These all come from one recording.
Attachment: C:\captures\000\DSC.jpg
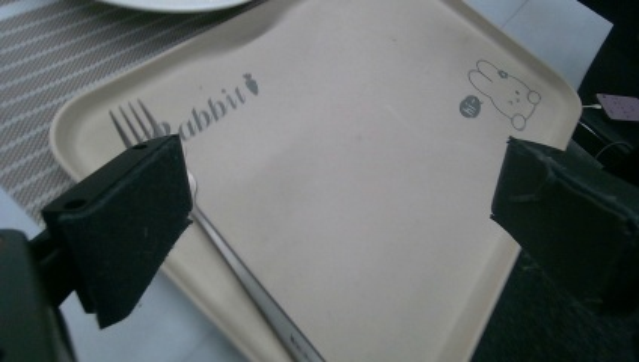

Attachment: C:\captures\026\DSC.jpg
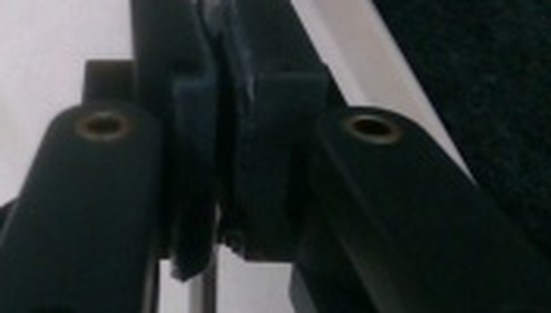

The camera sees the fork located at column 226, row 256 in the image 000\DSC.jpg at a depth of 18.2 cm.
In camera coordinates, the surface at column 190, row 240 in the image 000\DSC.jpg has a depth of 18.1 cm.
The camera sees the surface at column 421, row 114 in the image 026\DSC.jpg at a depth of 18.5 cm.
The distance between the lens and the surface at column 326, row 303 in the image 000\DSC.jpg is 18.5 cm.
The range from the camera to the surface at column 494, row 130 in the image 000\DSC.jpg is 28.6 cm.
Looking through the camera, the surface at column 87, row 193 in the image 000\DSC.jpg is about 6.2 cm away.
